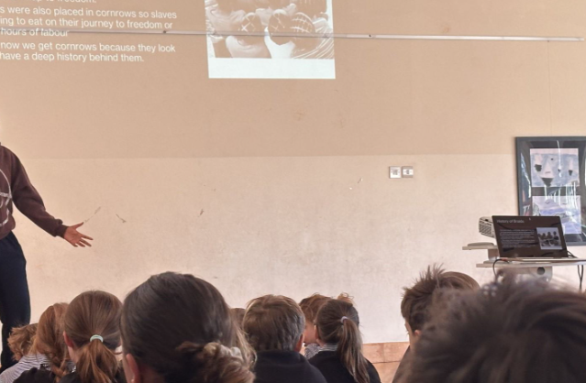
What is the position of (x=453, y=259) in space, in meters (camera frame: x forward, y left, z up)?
(6.65, -1.28, -0.54)

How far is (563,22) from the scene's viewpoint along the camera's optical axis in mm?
7009

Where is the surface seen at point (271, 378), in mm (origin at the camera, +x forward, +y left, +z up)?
(2465, 63, -554)

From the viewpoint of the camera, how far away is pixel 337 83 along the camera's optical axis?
6503mm

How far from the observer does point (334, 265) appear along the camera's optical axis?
20.9 feet

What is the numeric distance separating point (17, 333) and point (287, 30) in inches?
148

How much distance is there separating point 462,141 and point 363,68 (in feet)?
3.31

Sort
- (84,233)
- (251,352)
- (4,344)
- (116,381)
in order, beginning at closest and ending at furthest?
(251,352)
(116,381)
(4,344)
(84,233)

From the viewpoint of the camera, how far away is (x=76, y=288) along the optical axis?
19.3 feet

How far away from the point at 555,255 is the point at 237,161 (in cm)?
238

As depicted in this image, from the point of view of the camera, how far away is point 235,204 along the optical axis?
6233mm

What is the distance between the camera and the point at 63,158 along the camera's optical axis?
19.2 ft

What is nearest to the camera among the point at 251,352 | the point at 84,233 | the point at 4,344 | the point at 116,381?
the point at 251,352

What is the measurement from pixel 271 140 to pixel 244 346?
4.80 metres

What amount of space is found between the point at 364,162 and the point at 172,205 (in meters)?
1.53

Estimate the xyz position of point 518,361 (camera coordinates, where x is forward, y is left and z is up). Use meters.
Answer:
(0.66, -0.18, -0.13)

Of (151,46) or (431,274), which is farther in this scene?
(151,46)

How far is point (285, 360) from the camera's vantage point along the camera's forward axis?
8.25 feet

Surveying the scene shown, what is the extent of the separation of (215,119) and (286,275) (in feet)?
4.22

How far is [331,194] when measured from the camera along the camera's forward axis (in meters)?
6.43

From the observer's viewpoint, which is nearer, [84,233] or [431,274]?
[431,274]

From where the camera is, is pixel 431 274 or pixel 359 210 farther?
pixel 359 210

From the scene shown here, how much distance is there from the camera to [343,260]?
21.0 ft
